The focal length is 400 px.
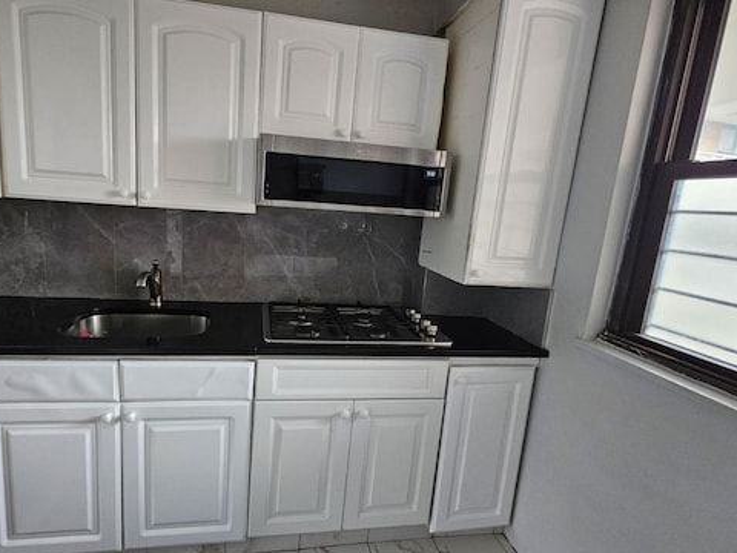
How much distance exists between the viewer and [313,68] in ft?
5.06

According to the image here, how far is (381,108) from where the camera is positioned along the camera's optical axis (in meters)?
1.65

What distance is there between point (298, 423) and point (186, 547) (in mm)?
758

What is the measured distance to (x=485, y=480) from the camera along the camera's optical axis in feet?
5.82

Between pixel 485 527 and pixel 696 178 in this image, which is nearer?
pixel 696 178

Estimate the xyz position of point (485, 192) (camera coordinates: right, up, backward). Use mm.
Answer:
(430, 316, -1574)

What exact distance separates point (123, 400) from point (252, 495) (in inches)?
24.0

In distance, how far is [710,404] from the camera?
115 centimetres

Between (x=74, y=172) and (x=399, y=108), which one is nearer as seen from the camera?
(x=74, y=172)

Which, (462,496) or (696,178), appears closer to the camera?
(696,178)

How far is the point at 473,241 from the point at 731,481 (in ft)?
3.10

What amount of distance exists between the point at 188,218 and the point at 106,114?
0.54m

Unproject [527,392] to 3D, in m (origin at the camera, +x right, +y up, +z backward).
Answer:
(0.65, -0.48, -1.76)

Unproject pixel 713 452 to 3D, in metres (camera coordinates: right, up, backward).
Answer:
(0.87, -0.45, -1.15)

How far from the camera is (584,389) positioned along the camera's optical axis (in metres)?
1.55

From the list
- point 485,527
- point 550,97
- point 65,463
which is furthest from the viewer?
point 485,527

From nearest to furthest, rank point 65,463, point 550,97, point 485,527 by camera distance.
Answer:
point 65,463 → point 550,97 → point 485,527

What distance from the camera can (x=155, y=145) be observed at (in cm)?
143

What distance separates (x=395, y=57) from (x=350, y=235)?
79 centimetres

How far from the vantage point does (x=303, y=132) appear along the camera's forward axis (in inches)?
62.0

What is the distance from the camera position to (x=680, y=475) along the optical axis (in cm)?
122

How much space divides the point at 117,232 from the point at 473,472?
189cm

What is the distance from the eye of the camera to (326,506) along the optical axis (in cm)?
159
